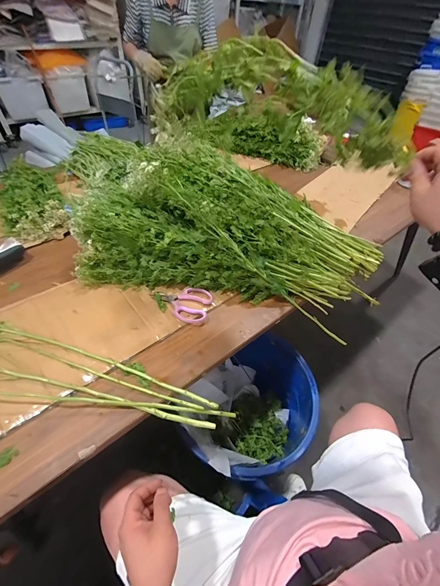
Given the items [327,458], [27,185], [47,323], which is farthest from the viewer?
[27,185]

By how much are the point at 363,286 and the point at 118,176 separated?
215.3 cm

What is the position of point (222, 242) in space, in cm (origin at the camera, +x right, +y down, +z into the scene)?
(0.6, -12.6, 64.2)

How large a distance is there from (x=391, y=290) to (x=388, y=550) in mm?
1848

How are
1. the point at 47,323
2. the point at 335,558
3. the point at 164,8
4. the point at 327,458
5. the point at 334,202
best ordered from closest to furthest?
the point at 335,558 < the point at 47,323 < the point at 327,458 < the point at 334,202 < the point at 164,8

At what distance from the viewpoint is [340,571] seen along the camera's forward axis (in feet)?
0.922

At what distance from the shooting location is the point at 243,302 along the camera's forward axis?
708mm

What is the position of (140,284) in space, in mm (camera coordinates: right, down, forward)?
(-218, -24, 706)

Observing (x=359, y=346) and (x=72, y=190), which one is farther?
(x=359, y=346)

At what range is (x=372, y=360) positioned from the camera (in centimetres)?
147.0

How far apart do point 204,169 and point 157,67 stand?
3.280 feet

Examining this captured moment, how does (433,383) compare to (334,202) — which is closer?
(334,202)

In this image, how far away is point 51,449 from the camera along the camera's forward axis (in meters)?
0.453

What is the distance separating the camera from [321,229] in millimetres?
809

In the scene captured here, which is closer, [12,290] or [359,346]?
[12,290]

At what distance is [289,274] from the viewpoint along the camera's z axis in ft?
2.295

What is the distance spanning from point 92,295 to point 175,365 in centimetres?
29.6

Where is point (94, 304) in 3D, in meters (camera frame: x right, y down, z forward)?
(-0.315, 0.029, 0.651)

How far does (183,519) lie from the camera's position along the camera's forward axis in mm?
521

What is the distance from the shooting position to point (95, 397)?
1.654 ft

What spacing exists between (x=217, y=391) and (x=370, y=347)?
1.031 meters

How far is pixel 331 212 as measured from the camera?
1.080 meters

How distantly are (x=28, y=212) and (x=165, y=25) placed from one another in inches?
52.63
